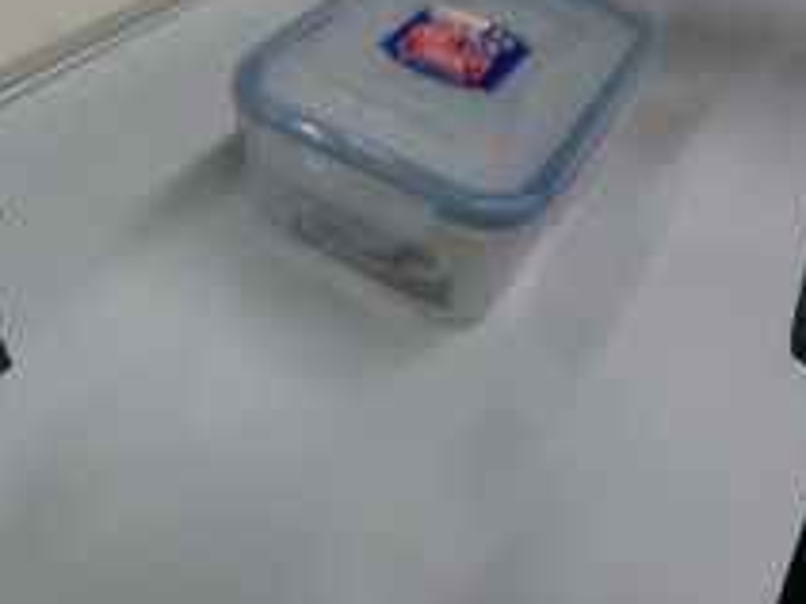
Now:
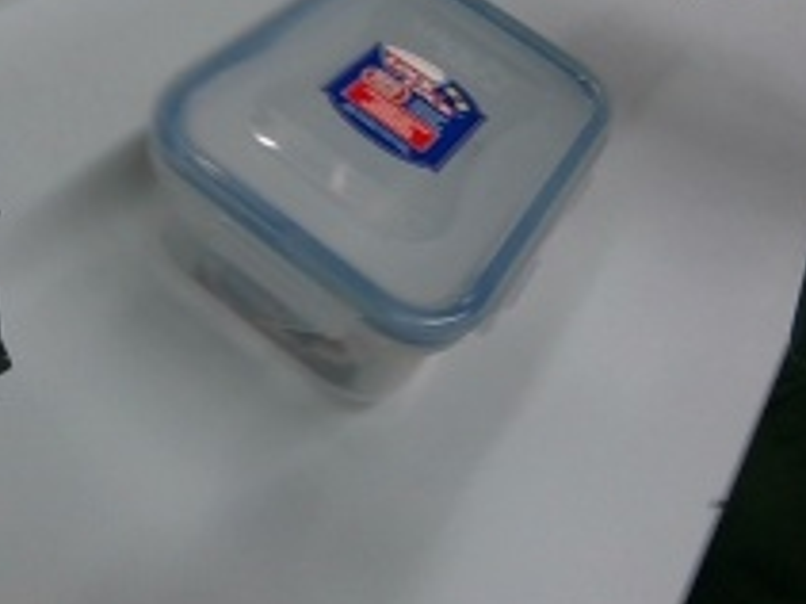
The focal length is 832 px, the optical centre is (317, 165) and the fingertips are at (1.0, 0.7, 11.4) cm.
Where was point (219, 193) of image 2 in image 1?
[296, 129]
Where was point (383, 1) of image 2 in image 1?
out of view
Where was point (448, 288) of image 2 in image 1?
[517, 176]
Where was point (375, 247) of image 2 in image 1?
[443, 153]
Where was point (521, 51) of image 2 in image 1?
[559, 0]
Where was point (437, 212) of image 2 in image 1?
[498, 122]
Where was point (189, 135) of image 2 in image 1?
[265, 93]
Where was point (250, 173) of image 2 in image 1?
[322, 112]
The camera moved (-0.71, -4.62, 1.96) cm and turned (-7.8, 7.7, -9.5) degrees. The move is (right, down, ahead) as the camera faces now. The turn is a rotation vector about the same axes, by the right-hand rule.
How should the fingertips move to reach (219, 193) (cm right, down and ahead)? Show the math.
Match in image 1: (296, 129)
Lens distortion: small
Corrected for the turn = (296, 129) rotated by (7.8, -7.7, 9.5) degrees = (198, 1)
Shift in y = 1 − 193 = -192 px
Pixels from centre = 1 − 165 = -164 px
Depth = (focal length × move down − pixels from centre × move ahead) ÷ shift = (832 × (-4.62) − (-164) × 1.96) ÷ (-192) = (-3843.84 − (-321.44)) ÷ (-192) = -3522.4 ÷ (-192) = 18.3 cm
Right of the camera = (x − centre x) × depth ÷ focal length = (219 − 317) × 18.3 ÷ 832 = -2.2 cm
Down from the camera = (y − centre y) × depth ÷ focal length = (193 − 165) × 18.3 ÷ 832 = 0.6 cm
Offset = (right, down, depth) − fingertips = (-2.2, 0.6, 18.3) − (1.0, 0.7, 11.4) = (-3.2, -0.1, 6.9) cm
Between the fingers? no
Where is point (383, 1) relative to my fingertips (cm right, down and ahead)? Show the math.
Match in image 1: out of view, so can't triangulate
Depth ≈ 24.7 cm
Right of the camera = (x − centre x) × depth ÷ focal length = (383 − 317) × 24.7 ÷ 832 = 2.0 cm
Down from the camera = (y − centre y) × depth ÷ focal length = (1 − 165) × 24.7 ÷ 832 = -4.9 cm
Offset = (right, down, depth) − fingertips = (2.0, -4.9, 24.7) − (1.0, 0.7, 11.4) = (1.0, -5.6, 13.3) cm
Between the fingers? no
